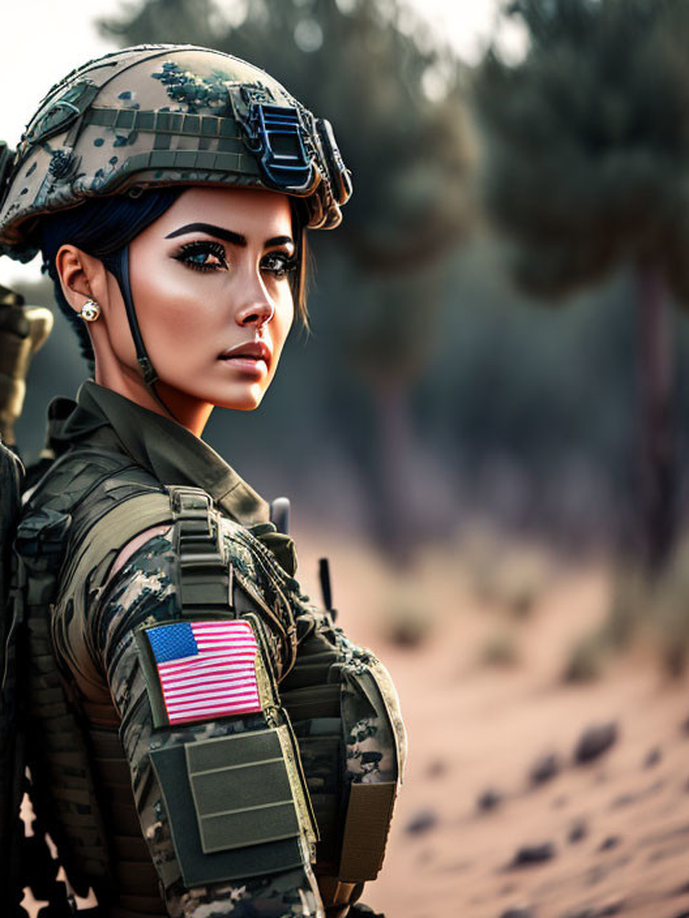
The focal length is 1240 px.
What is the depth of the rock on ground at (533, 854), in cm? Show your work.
Opposite edges: (511, 858), (555, 851)
True span ~ 29.6 cm
Span in the image = sqrt((555 - 511)**2 + (858 - 851)**2) = 45 px
Depth = focal length * true span / span in the image = 1240 * 29.6 / 45 = 815.6 cm
